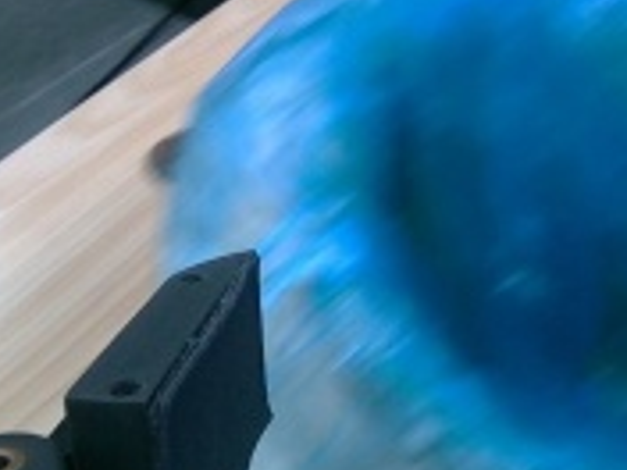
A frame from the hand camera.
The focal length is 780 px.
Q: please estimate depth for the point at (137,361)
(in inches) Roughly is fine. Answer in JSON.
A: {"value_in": 3}
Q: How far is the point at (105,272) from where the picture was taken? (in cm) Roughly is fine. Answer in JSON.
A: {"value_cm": 44}
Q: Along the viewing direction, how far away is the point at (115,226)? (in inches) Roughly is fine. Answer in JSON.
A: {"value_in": 18}
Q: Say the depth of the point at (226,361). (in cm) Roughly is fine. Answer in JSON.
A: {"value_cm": 9}
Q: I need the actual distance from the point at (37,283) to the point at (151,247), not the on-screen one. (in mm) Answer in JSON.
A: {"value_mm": 60}
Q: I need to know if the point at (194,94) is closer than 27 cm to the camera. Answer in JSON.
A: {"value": false}
